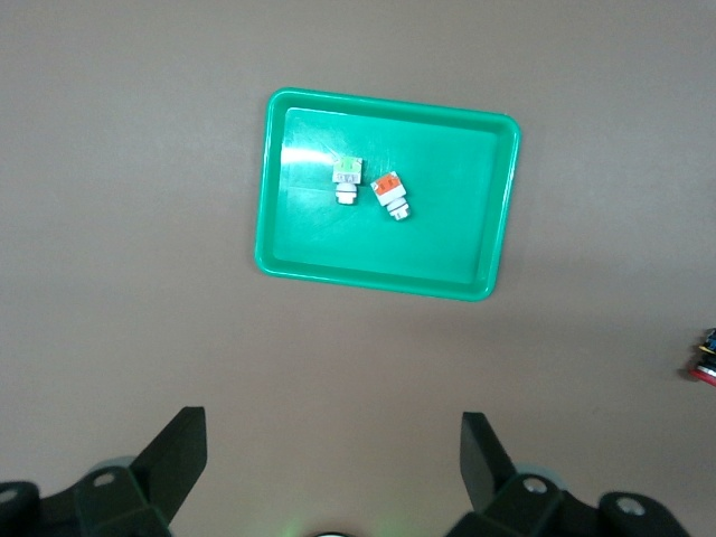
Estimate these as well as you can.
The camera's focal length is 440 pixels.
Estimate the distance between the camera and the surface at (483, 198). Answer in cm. About 60.7 cm
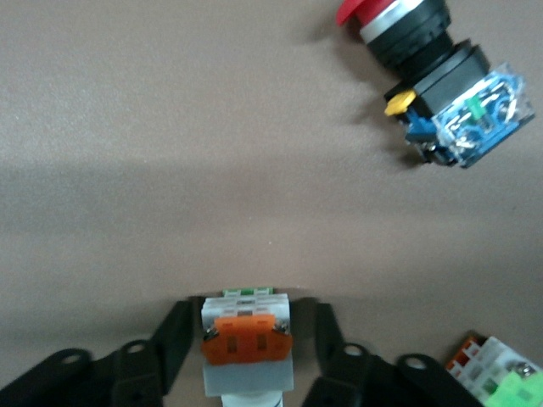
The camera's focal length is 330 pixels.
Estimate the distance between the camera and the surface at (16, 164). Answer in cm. About 14.2 cm
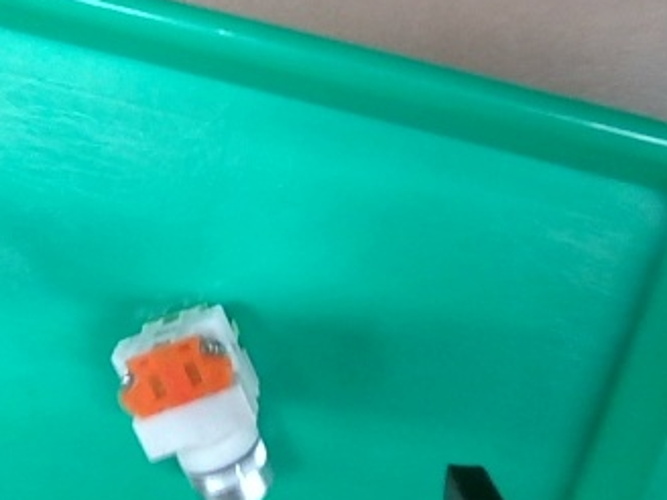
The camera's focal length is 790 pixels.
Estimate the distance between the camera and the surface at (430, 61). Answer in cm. About 24.6 cm
